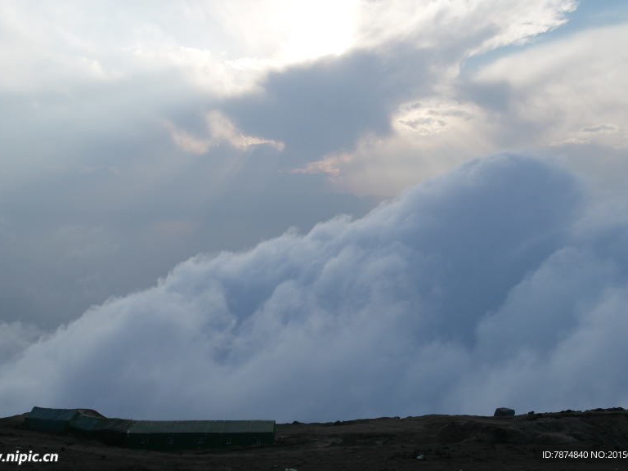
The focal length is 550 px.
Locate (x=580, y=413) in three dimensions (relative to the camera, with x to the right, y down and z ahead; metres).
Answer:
(23.13, 15.50, 48.32)

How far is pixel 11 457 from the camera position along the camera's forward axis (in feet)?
108

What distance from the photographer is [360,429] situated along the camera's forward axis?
159ft

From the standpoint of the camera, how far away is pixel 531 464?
1412 inches

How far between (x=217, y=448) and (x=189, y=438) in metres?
2.34

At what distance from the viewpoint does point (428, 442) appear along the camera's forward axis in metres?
43.3

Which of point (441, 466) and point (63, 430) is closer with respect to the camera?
point (441, 466)

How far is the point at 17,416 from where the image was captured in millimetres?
48362

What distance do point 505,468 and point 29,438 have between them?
113 feet

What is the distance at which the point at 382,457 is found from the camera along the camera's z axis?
37.8 m

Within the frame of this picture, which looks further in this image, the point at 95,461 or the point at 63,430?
the point at 63,430

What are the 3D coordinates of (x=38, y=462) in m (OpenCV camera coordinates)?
(-16.50, 13.58, 32.60)

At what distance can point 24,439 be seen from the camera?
40.6 metres

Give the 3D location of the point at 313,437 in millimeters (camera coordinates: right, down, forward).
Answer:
(-52, 16938, 46183)

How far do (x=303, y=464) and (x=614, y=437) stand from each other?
24.8 m

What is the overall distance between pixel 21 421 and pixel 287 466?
1004 inches

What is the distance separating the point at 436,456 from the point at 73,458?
23688 millimetres

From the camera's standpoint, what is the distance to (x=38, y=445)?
37712 mm

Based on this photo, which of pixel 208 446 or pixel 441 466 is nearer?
pixel 441 466

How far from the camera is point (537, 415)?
160 feet

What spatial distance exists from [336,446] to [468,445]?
9.99m
